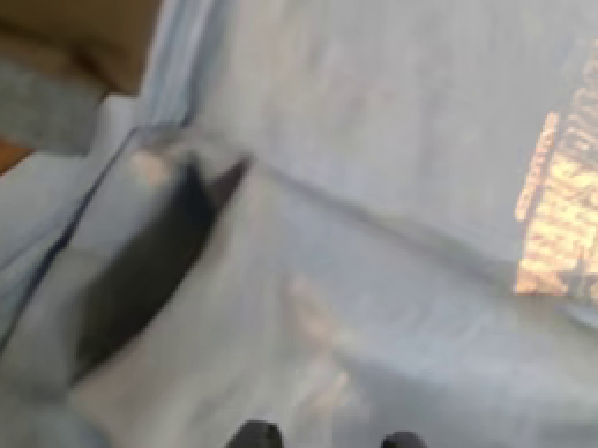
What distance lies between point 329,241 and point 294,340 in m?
0.030

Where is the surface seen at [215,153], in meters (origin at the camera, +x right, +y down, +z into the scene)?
(-0.022, -0.019, 0.202)

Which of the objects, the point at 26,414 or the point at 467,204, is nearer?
the point at 26,414

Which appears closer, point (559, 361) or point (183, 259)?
point (183, 259)

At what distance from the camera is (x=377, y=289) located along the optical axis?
22.1cm

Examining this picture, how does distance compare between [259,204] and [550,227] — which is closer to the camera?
[259,204]

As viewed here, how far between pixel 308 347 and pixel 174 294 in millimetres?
42

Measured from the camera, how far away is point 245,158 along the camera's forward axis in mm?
205

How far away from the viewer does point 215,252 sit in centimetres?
20.7

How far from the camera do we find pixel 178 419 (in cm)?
21.2

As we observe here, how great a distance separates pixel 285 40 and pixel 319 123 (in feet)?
0.081

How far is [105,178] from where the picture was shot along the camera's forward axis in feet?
0.645

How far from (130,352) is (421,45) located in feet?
0.386

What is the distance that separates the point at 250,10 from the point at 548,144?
3.93 inches

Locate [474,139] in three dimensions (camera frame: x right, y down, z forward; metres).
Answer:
(0.052, -0.025, 0.221)

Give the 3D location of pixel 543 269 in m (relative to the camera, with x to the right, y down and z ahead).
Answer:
(0.077, 0.014, 0.234)

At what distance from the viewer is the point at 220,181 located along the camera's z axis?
0.204m

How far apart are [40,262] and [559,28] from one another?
16.3 cm

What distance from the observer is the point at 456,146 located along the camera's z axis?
22.0 centimetres

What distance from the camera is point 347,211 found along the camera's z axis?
0.215 metres

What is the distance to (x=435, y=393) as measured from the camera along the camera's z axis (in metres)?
0.231
